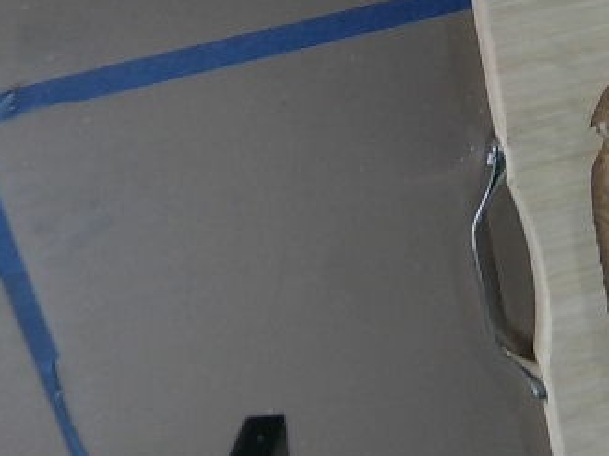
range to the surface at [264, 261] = 34 centimeters
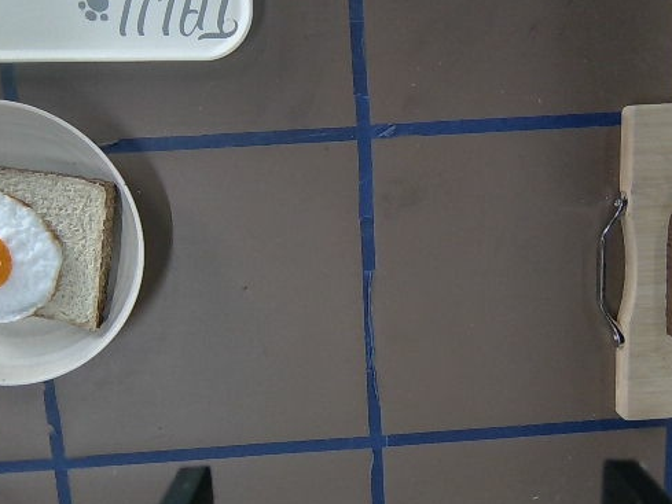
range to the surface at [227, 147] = 46 centimeters
